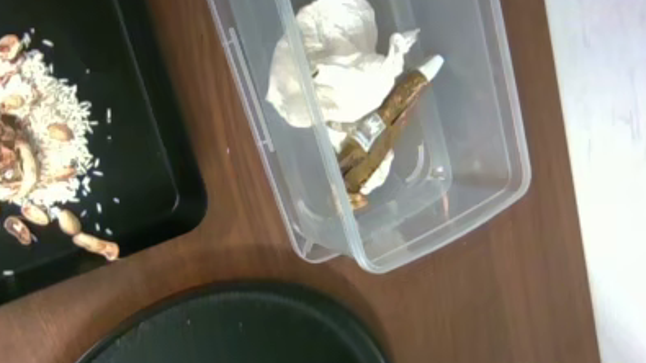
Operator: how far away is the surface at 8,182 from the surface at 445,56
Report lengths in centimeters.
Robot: approx 37.5 cm
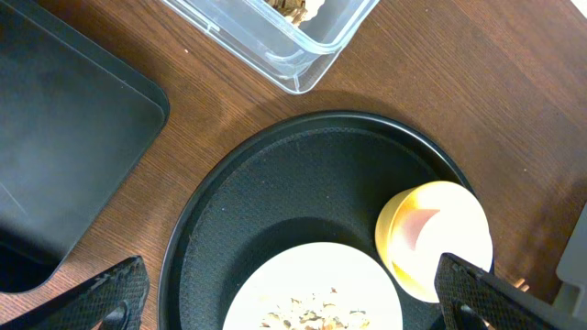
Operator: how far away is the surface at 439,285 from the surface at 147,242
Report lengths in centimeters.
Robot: approx 25.6 cm
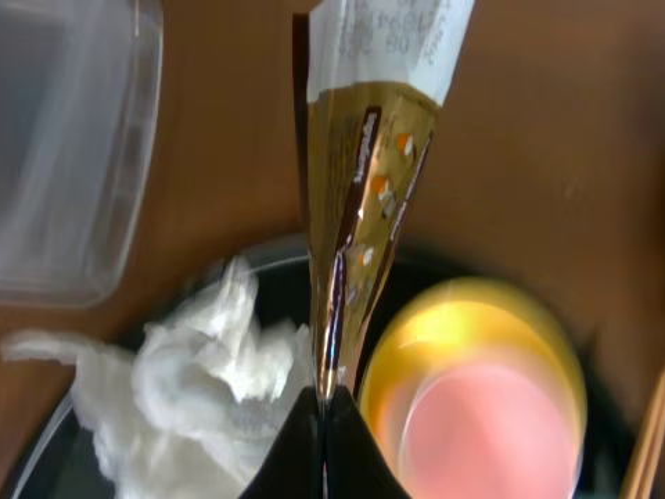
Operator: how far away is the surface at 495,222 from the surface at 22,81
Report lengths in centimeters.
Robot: approx 31.3 cm
